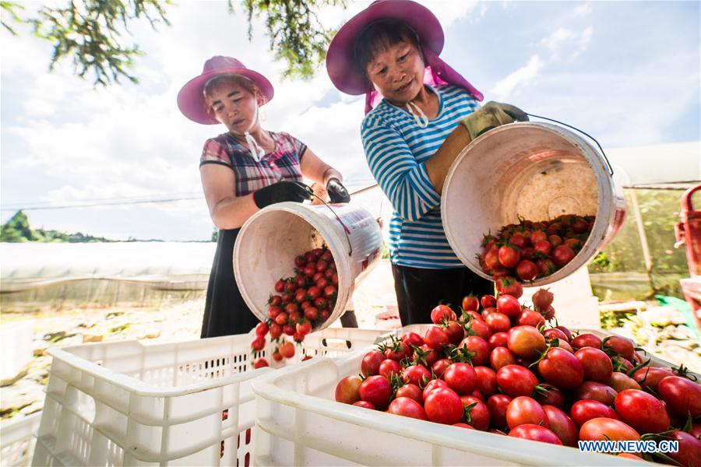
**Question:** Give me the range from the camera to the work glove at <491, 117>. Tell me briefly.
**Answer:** About 76.5 centimeters from the camera.

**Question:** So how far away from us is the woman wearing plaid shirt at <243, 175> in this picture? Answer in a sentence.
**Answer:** It's 128.0 centimeters away.

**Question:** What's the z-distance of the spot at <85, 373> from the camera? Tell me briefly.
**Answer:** Roughly 65.9 centimeters.

